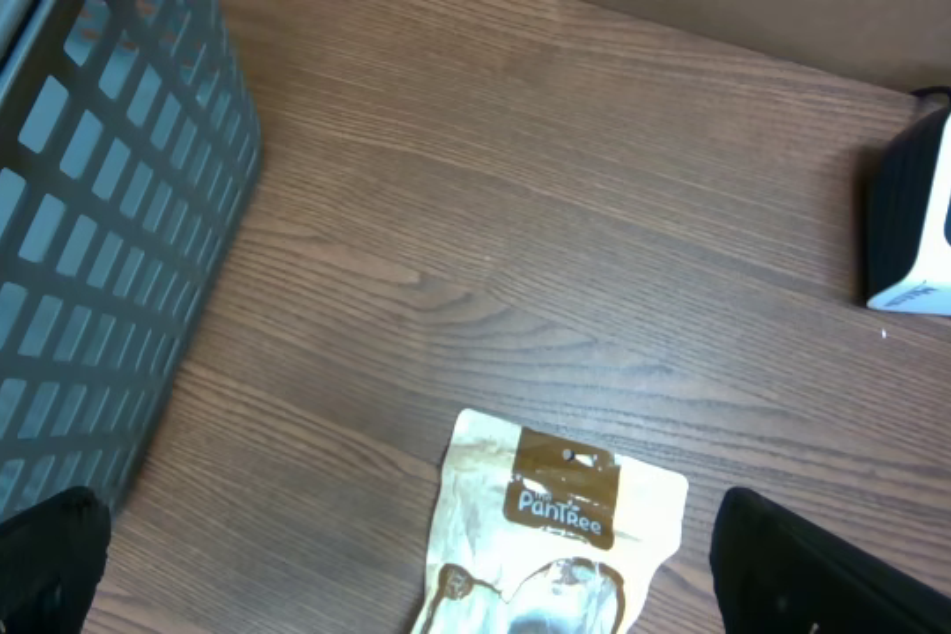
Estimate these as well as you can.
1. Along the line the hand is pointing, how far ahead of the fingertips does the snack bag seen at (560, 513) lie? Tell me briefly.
Close to 20.0 cm.
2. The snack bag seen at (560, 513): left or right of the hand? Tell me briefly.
Right, as far as I can tell.
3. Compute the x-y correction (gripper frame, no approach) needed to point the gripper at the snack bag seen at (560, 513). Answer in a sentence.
Move 10.2 cm right and 19.8 cm down.
